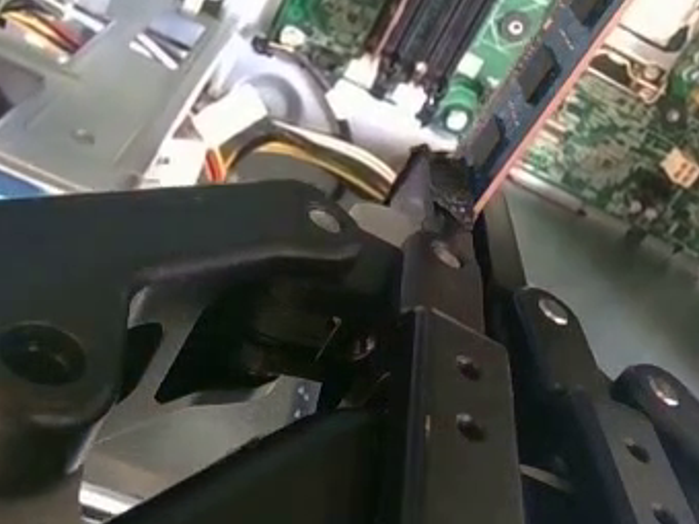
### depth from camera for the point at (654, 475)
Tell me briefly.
The z-distance from the camera to the point at (654, 475) is 85 millimetres.

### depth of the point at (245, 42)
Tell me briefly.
Seen from the camera, the point at (245, 42) lies at a depth of 323 millimetres.

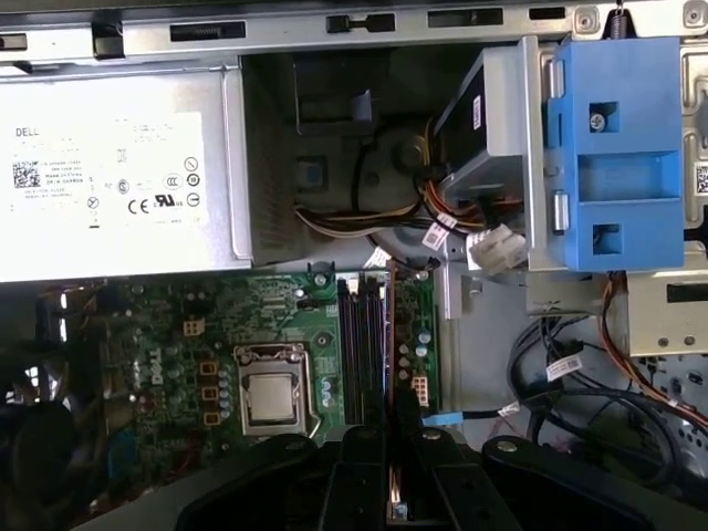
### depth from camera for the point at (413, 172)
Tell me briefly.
The z-distance from the camera to the point at (413, 172) is 318 millimetres.

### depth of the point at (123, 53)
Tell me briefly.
Seen from the camera, the point at (123, 53) lies at a depth of 156 millimetres.

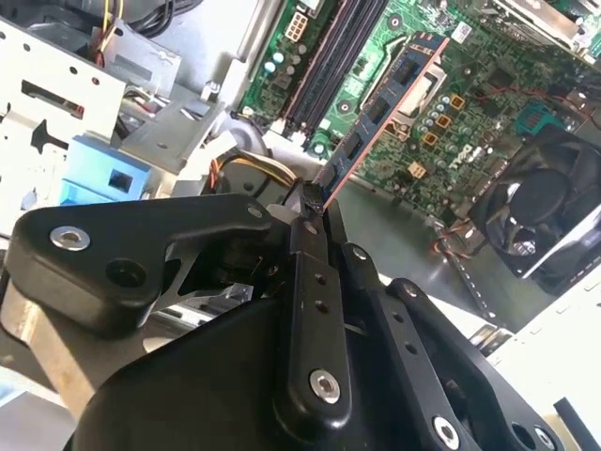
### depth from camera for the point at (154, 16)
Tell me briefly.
The z-distance from the camera to the point at (154, 16) is 282 millimetres.

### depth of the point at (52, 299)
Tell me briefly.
Seen from the camera, the point at (52, 299) lies at a depth of 65 millimetres.

